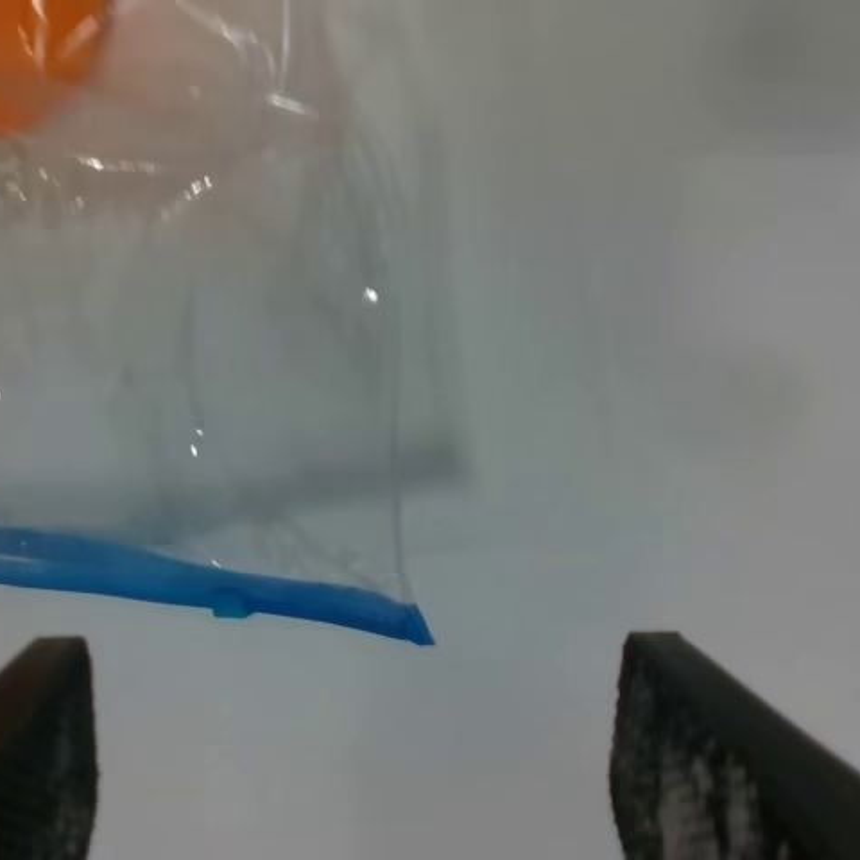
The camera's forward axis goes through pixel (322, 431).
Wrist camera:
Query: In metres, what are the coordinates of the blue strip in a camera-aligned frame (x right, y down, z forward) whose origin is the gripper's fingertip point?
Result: (-0.040, 0.009, 0.161)
